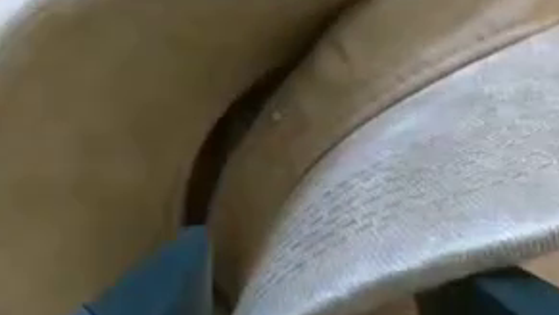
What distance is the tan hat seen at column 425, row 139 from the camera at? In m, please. Roughly 0.109 metres.
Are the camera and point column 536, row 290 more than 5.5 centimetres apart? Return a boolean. True
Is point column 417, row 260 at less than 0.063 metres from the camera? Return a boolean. False
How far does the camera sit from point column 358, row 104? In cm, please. Roughly 12.5 centimetres.
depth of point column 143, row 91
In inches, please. Roughly 6.1 inches.
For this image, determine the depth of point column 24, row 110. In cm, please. Roughly 14.2 centimetres.
